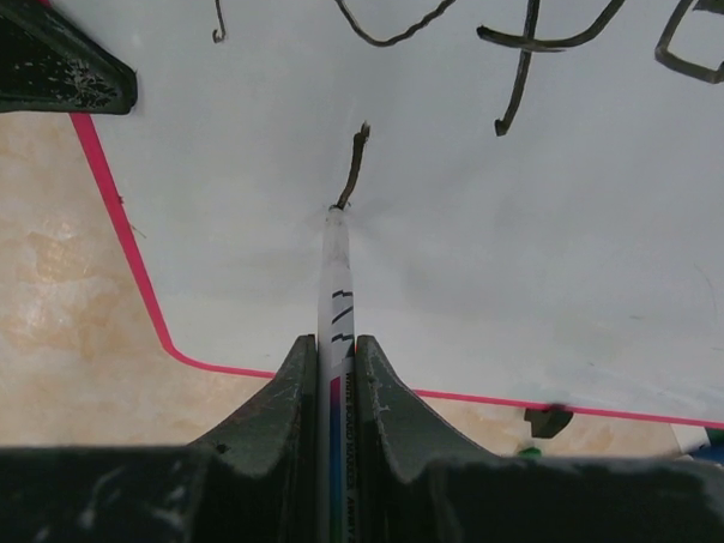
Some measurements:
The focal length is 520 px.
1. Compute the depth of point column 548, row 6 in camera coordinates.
~11.8 centimetres
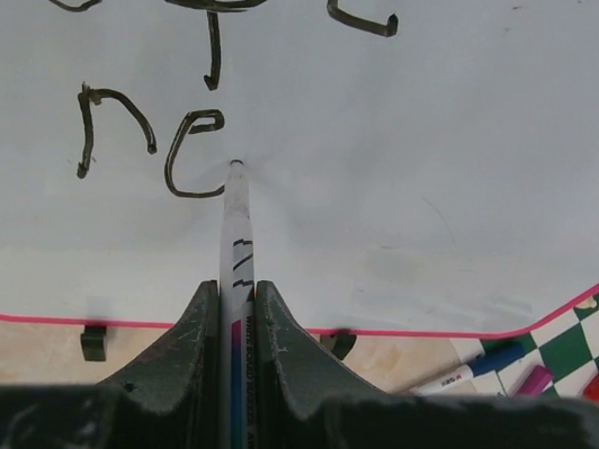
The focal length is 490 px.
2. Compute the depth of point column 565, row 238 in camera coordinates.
~23.6 centimetres
